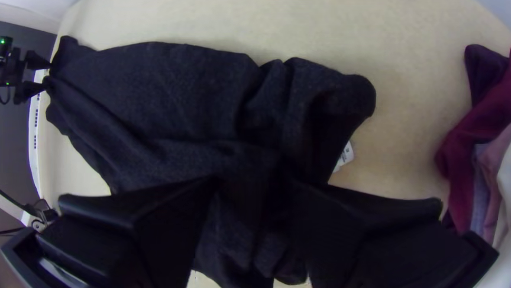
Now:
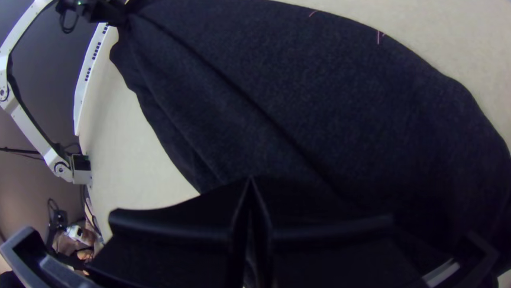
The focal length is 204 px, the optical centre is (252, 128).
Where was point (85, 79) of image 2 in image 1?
[34, 147]
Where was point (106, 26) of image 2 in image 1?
[39, 93]
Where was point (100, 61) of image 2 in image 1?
[41, 125]
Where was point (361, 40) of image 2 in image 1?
[140, 54]
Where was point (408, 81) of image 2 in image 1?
[158, 63]
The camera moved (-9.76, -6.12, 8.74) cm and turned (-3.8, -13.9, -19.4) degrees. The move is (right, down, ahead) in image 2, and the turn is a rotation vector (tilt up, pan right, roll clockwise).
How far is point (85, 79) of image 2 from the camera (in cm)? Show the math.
In image 1: (34, 147)
Lens distortion: too large to triangulate
Estimated depth ≈ 79.7 cm
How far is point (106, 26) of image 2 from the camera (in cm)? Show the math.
In image 1: (39, 93)
Lens distortion: too large to triangulate
Estimated depth ≈ 72.5 cm
